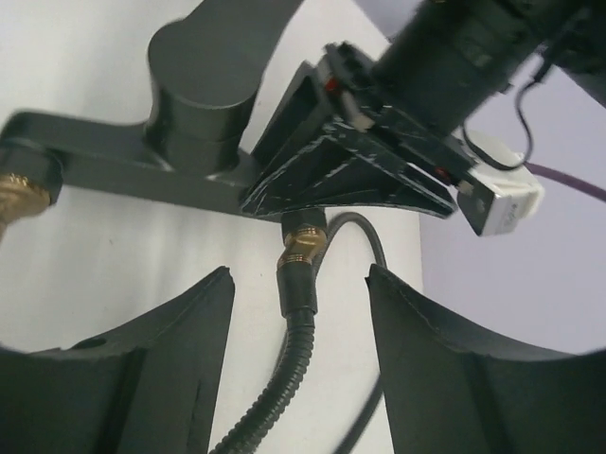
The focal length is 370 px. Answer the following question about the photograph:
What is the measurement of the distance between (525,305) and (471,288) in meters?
0.09

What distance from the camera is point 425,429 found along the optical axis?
0.08 meters

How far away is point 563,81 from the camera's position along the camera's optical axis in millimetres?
611

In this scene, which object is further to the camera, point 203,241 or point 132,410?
point 203,241

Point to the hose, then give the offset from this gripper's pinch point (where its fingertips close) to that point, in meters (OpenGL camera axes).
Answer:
[280,383], offset (-0.009, -0.047, -0.008)

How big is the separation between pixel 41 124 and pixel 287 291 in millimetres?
147

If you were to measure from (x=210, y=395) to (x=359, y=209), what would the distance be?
1.466 feet

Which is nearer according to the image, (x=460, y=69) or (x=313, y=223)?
(x=460, y=69)

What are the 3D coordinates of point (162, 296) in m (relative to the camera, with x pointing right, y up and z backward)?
(-0.110, -0.050, -0.285)

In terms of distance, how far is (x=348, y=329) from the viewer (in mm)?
480

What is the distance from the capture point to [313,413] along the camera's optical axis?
40.5 centimetres

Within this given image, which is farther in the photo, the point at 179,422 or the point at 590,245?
the point at 590,245

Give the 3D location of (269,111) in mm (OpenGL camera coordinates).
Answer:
(-38, 134, -408)

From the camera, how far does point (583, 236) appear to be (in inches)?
21.87

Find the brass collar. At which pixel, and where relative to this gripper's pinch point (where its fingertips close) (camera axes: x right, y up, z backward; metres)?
[305, 240], offset (0.002, 0.013, -0.060)

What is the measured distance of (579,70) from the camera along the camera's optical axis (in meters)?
0.17

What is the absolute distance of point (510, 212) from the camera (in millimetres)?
222

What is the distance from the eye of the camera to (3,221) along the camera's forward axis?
0.519 feet

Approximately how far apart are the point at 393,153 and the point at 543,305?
538 mm
